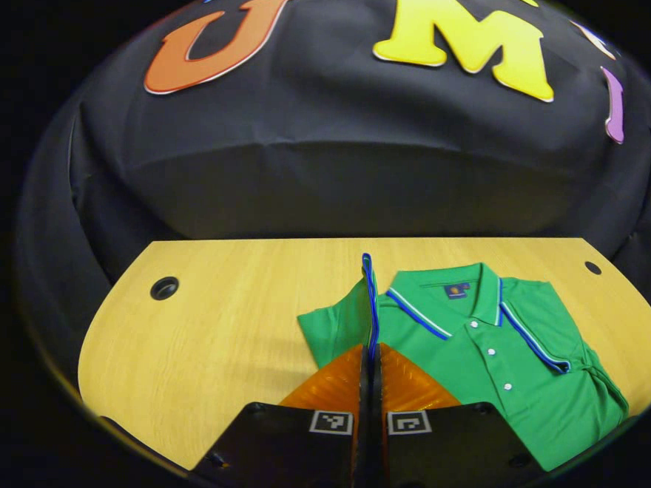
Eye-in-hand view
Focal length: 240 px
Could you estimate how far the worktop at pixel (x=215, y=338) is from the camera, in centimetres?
about 22.6 centimeters
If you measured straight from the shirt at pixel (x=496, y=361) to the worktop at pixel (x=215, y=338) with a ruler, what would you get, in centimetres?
about 29.8 centimeters
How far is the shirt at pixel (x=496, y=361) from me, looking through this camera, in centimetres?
about 15.9 centimeters
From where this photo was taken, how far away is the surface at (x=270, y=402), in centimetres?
about 16.0 centimeters
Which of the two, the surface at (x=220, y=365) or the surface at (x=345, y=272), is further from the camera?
the surface at (x=345, y=272)
